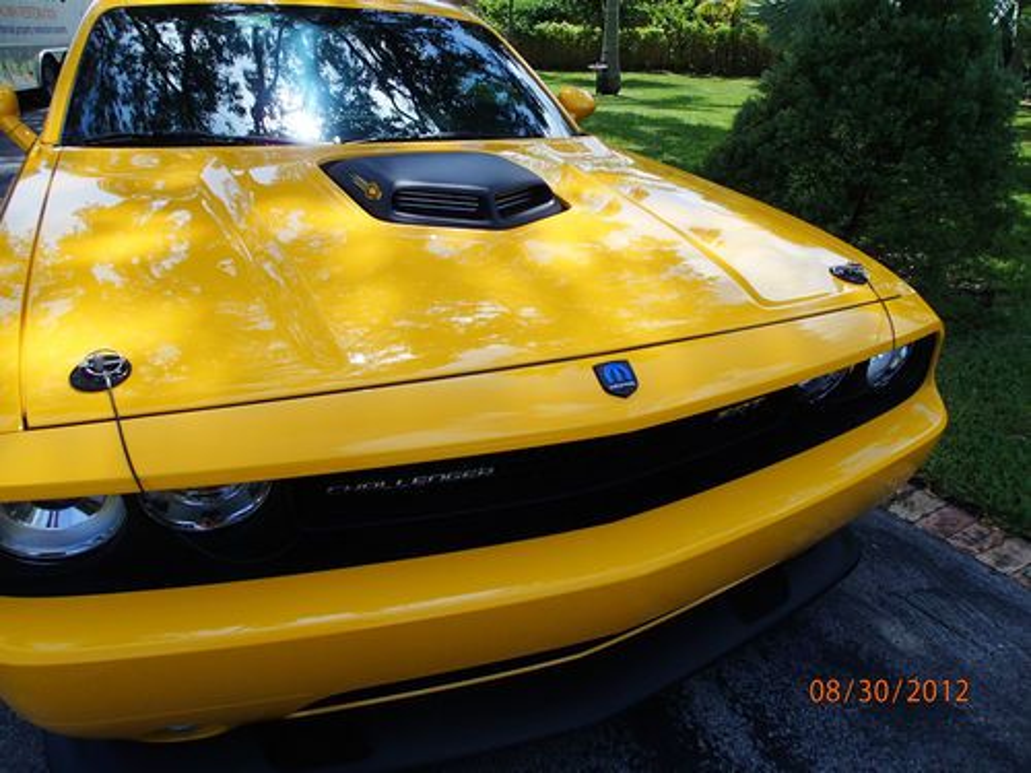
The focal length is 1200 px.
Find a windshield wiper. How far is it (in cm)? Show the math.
Position in the image: (178, 139)
Endpoints: (79, 143), (293, 141)
Size in the image = √((293 − 79)² + (143 − 141)²) = 214 px
Physical size ≈ 51.6 cm
Depth = focal length × physical size / size in the image = 1200 × 51.6 / 214 = 289.3 cm
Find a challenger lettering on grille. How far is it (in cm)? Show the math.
Position in the image: (411, 481)
Endpoints: (326, 491), (493, 471)
Size in the image = √((493 − 326)² + (491 − 471)²) = 168 px
Physical size ≈ 27.4 cm
Depth = focal length × physical size / size in the image = 1200 × 27.4 / 168 = 195.7 cm
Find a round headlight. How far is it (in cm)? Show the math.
Position in the image: (207, 506)
Endpoints: (147, 512), (267, 497)
Size in the image = √((267 − 147)² + (512 − 497)²) = 121 px
Physical size ≈ 19.0 cm
Depth = focal length × physical size / size in the image = 1200 × 19.0 / 121 = 188.4 cm
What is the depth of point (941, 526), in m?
3.309
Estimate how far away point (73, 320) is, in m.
2.026
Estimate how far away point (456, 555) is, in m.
1.999
